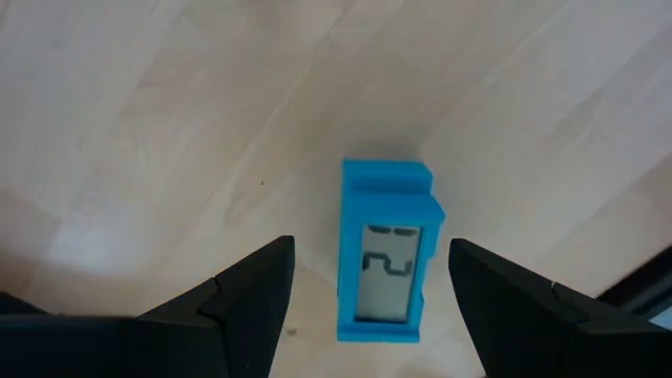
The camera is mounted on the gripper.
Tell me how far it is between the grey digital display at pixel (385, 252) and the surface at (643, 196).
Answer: 0.126 meters
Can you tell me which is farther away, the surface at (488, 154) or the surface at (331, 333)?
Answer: the surface at (331, 333)
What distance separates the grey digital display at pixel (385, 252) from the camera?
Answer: 0.127 meters
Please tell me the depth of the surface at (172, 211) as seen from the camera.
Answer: 0.152 meters
